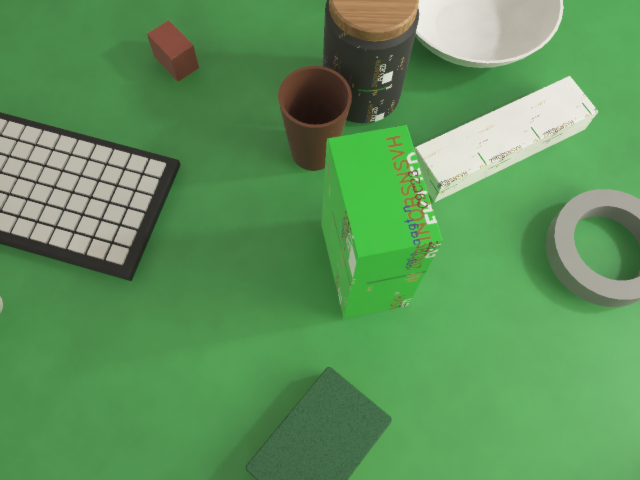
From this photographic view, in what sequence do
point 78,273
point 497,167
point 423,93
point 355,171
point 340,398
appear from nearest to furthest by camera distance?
point 355,171
point 340,398
point 78,273
point 497,167
point 423,93

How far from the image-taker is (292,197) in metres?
0.63

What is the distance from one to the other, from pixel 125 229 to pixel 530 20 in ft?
1.60

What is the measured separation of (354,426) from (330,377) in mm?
45

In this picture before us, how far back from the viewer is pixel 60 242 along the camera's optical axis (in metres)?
0.59

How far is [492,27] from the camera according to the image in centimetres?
71.6

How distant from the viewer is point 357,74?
0.59 metres

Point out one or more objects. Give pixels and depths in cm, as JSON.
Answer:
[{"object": "cup", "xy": [313, 106], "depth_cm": 62.2}]

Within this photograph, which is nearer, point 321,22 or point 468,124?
point 468,124

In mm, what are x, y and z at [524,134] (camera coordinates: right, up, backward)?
(203, 105, -627)

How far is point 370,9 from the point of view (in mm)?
544

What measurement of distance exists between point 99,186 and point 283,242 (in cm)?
18.7

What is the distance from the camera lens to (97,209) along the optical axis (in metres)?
0.60

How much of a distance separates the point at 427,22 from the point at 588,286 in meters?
0.34

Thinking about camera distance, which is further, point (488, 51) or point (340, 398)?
point (488, 51)

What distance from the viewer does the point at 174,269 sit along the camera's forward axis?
60.1cm

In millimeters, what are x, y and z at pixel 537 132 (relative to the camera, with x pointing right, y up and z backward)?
(216, 107, -628)

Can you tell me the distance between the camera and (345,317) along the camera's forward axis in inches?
22.95
